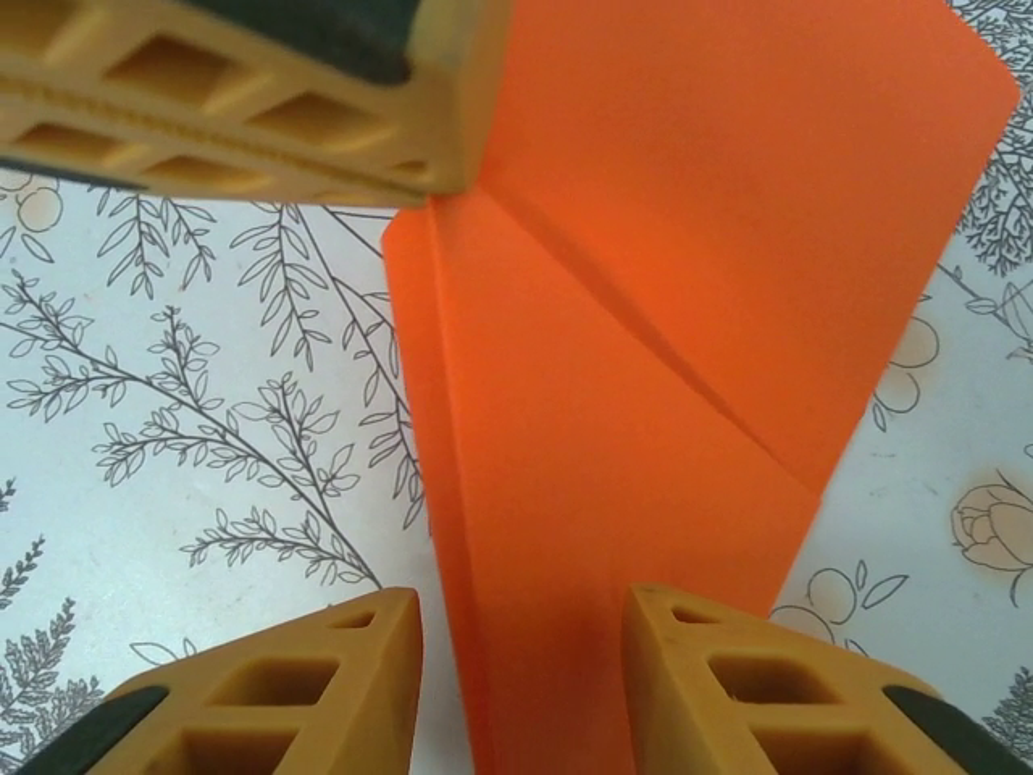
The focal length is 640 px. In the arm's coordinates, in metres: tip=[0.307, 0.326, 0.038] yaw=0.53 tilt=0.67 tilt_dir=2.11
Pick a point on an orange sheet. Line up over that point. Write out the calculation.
Orange sheet: at (651, 322)
Spot straight below the gripper: (522, 602)
Offset right in the picture: about 0.024 m
Offset up in the picture: about 0.049 m
Picture right, in the arm's axes = (cos(yaw), sin(yaw)) = (cos(0.53), sin(0.53)) = (0.863, 0.506)
Picture up, in the arm's axes = (-sin(yaw), cos(yaw)) = (-0.506, 0.863)
Move = offset right * picture right + offset up * picture up = 0.024 * (0.863, 0.506) + 0.049 * (-0.506, 0.863) = (-0.004, 0.054) m
Goal = tip + move = (0.307, 0.326) + (-0.004, 0.054) = (0.303, 0.380) m
Distance to move = sqrt((-0.004)^2 + 0.054^2) = 0.054 m
Lined up before moving (within 0.02 m)? 0.054 >= 0.02, so no
